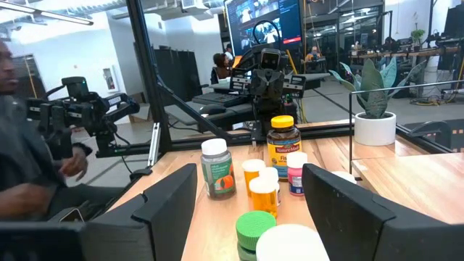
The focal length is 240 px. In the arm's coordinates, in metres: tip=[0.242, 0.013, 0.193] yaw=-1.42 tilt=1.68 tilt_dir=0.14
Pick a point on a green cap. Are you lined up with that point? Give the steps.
Green cap: at (257, 226)
Spot straight below the gripper: below the picture
Gap right in the picture ~ 0.003 m
Gap up in the picture ~ 0.117 m
Picture right, in the arm's axes = (cos(yaw), sin(yaw)) = (cos(-1.42), sin(-1.42)) = (0.150, -0.989)
Picture up, in the arm's axes = (-sin(yaw), cos(yaw)) = (0.989, 0.150)
Move = gap right * picture right + gap up * picture up = 0.003 * (0.150, -0.989) + 0.117 * (0.989, 0.150) = (0.116, 0.015) m
Target = tip + move = (0.242, 0.013) + (0.116, 0.015) = (0.358, 0.028) m
Distance to move = sqrt(0.116**2 + 0.015**2) = 0.117 m
Lined up (within 0.02 m)? 0.117 >= 0.02, so no
